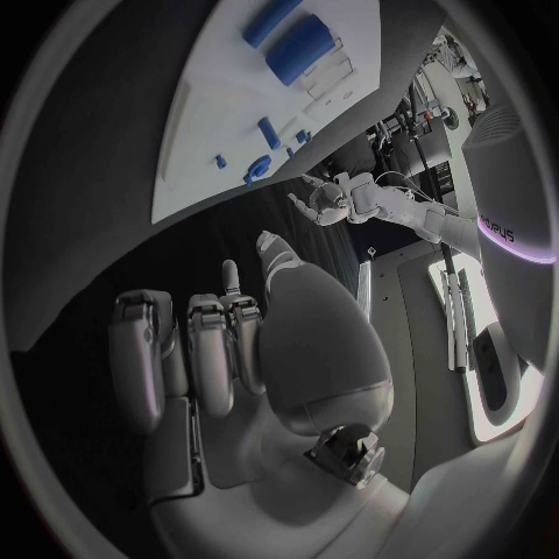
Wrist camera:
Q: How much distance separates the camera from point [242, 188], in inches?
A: 16.5
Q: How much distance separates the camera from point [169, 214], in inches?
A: 9.4
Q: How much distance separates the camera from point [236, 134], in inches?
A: 6.4
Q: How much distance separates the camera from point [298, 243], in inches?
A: 46.6
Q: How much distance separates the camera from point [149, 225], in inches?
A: 8.6
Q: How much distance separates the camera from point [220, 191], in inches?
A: 12.7
